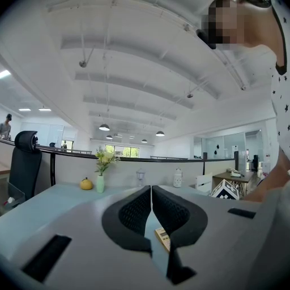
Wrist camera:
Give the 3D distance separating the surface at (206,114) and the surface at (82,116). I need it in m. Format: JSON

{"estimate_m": 6.37}

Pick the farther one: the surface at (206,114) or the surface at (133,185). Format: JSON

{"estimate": "surface at (206,114)"}

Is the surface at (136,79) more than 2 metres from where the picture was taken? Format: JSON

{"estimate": true}

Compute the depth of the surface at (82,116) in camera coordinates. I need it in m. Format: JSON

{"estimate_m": 3.98}

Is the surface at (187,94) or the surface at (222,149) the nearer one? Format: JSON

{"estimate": "surface at (187,94)"}

